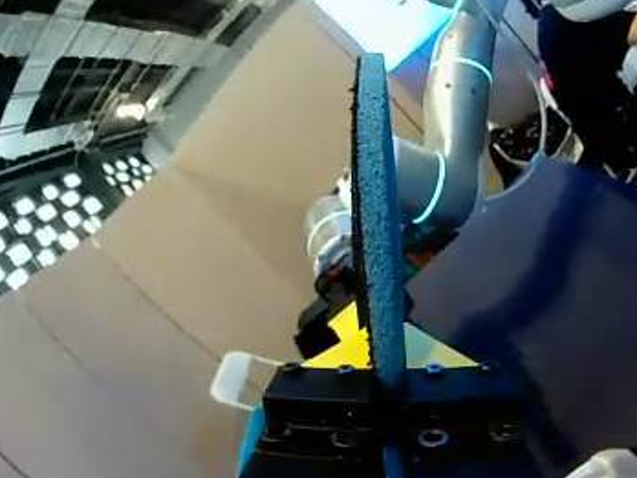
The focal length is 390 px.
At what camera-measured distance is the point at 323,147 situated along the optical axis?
7.722ft

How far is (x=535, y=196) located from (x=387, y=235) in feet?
2.88

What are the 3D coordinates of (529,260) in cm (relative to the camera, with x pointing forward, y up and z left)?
(68.4, -5.5, -41.1)

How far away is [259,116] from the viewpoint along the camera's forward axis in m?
2.34

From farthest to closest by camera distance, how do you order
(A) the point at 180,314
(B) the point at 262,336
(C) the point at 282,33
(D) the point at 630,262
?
(B) the point at 262,336 > (A) the point at 180,314 > (C) the point at 282,33 > (D) the point at 630,262

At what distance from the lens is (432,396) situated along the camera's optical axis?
0.264 ft

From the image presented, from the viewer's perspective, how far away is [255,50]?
213.2cm

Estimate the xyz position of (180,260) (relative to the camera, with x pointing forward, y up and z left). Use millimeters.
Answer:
(2512, -170, 938)

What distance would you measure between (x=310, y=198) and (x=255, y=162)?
1.429 feet

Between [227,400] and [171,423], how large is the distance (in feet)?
1.63

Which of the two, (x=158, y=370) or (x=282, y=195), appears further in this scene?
(x=282, y=195)

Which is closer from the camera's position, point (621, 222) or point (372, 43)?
point (621, 222)

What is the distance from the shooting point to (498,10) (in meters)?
0.49

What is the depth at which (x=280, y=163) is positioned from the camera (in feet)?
8.09

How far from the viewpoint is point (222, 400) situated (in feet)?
5.65

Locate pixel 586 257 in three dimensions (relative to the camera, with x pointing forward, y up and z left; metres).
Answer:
(0.551, -0.048, -0.453)

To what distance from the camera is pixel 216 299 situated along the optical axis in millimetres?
2567

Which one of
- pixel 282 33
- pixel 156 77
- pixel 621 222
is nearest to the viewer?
pixel 621 222

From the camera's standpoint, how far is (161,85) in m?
8.43

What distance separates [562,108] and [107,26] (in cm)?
727.6

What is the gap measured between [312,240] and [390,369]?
1.360 ft

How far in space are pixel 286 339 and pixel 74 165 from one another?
24.379ft

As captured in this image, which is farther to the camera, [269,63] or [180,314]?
[180,314]
